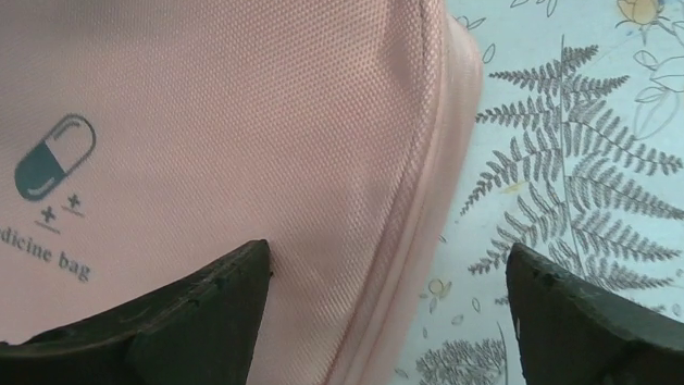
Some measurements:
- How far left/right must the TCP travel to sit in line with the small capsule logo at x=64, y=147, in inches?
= 4.8 left
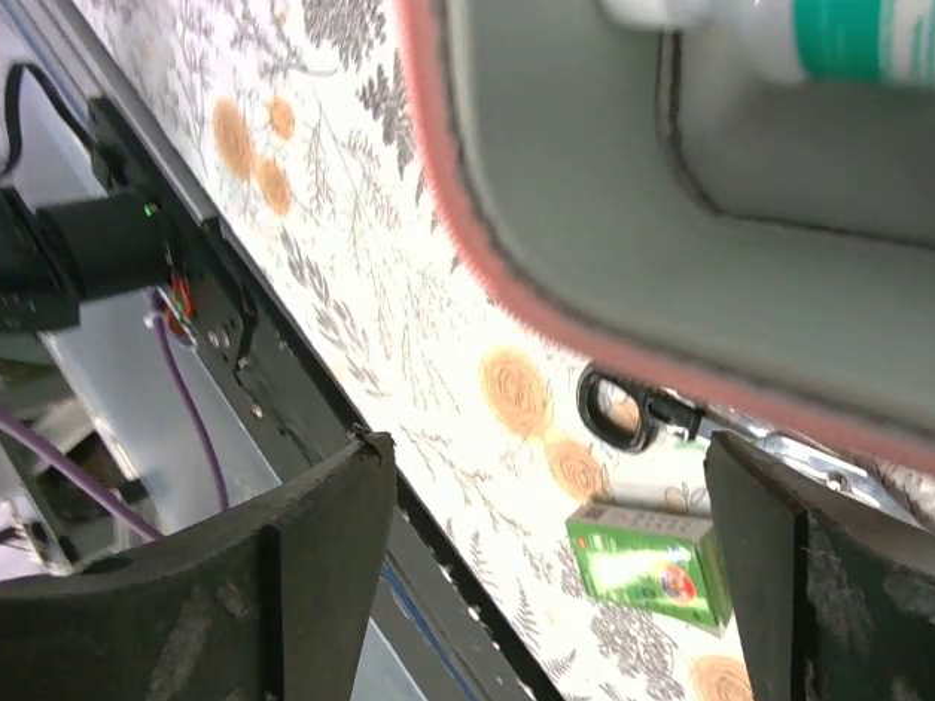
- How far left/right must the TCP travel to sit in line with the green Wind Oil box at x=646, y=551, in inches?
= 1.3 right
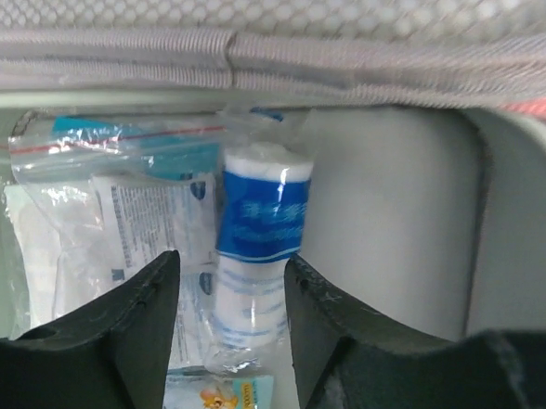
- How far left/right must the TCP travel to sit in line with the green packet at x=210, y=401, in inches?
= 0.4 left
